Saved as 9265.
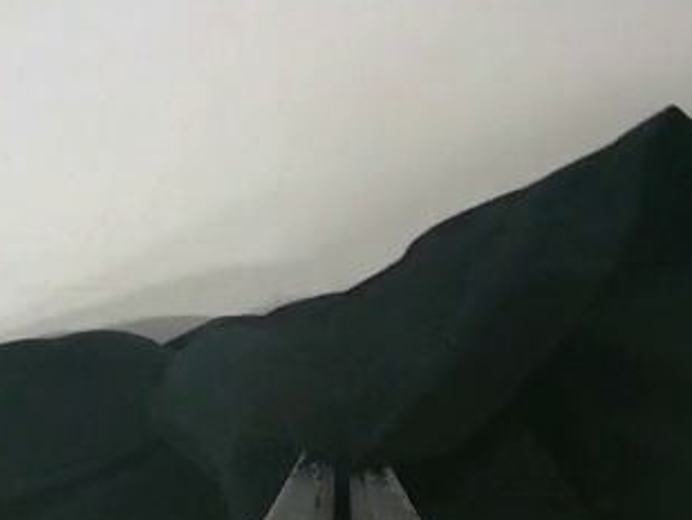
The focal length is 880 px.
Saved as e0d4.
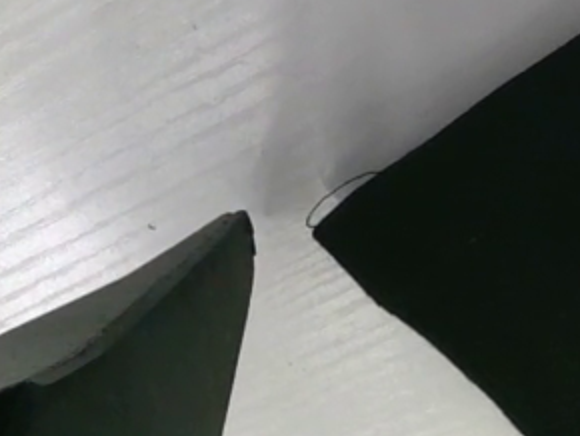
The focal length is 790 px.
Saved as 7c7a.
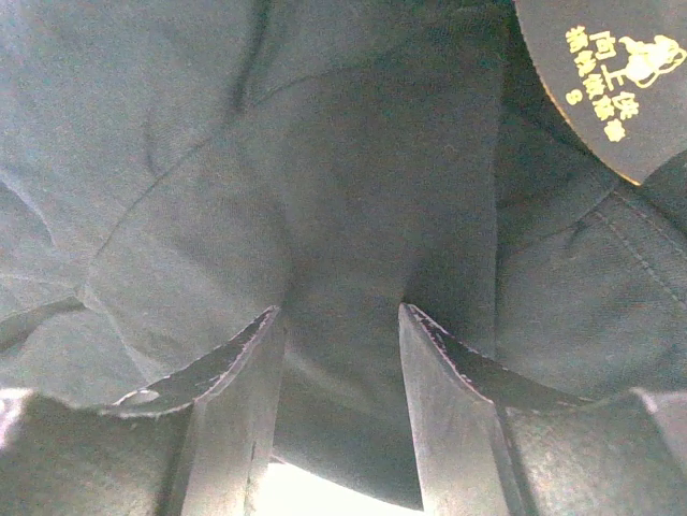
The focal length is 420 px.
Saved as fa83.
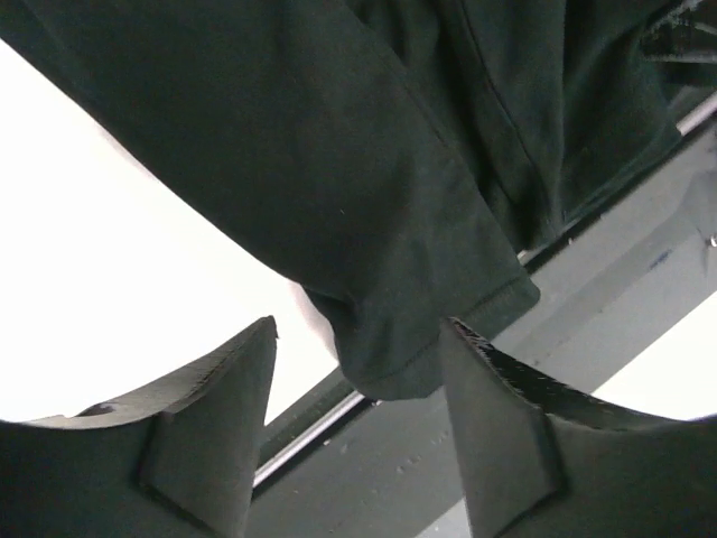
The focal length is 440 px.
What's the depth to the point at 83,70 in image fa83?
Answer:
0.147 meters
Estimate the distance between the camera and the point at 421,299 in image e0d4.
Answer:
0.161 meters
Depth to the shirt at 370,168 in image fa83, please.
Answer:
0.178 meters
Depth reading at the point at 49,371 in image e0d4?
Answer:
0.083 meters
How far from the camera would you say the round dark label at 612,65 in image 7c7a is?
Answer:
0.087 meters
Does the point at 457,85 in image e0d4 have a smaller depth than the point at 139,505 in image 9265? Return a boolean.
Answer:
True
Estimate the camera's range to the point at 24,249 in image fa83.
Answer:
0.168 meters
